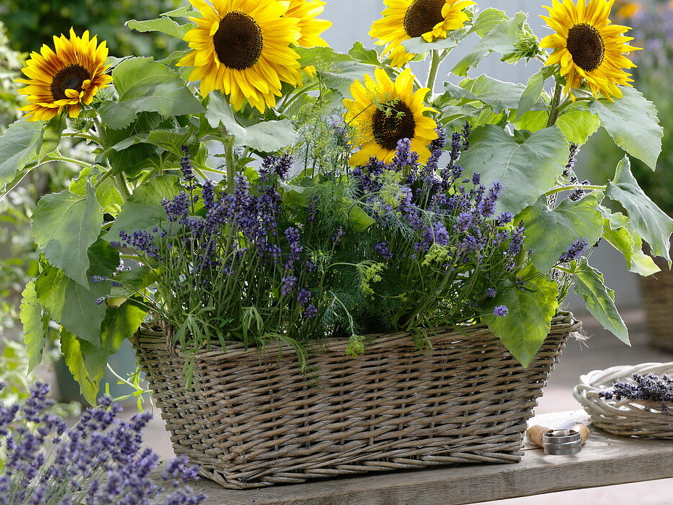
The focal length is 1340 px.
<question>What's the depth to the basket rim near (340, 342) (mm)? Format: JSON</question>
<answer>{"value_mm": 1592}</answer>
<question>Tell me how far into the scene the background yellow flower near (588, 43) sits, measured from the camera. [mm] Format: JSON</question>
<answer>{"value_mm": 1654}</answer>
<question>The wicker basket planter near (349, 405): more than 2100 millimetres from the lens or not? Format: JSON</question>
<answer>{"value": false}</answer>
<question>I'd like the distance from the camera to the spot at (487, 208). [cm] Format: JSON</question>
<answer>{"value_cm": 156.5}</answer>
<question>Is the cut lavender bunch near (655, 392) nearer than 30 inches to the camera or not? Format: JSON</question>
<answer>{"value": false}</answer>
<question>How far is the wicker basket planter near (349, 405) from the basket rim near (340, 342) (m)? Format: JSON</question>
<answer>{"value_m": 0.086}</answer>
